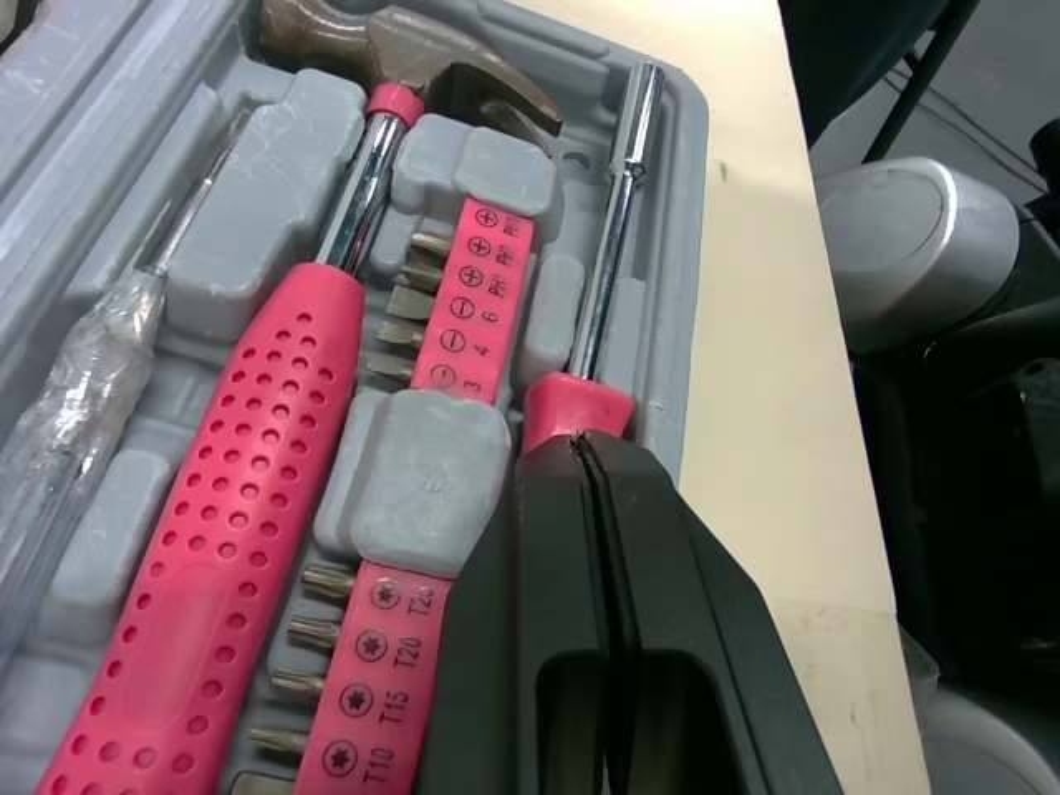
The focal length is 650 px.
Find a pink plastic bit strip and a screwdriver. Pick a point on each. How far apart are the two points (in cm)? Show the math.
Pink plastic bit strip: pixel (153, 729), depth ≈ 8.3 cm
Screwdriver: pixel (568, 404), depth ≈ 11.3 cm
Gap across the image ≈ 6.9 cm
Depth gap = 11.3 − 8.3 = 3.0 cm
Straight-line distance = √(gap across the image² + depth gap²) = √(6.9² + 3.0²) = 7.5 cm
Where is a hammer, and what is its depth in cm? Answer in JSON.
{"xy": [418, 65], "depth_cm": 14.1}
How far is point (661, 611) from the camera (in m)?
0.061
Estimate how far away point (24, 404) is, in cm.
9.8
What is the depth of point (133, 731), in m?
0.083
